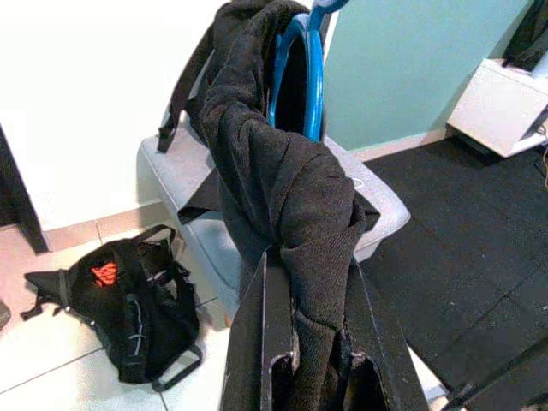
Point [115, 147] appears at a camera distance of 94 centimetres.
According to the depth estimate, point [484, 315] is 122 centimetres from the camera.
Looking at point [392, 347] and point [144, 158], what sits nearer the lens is point [392, 347].
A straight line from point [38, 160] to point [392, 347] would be 99 centimetres long.
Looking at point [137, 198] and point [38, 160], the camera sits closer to point [38, 160].
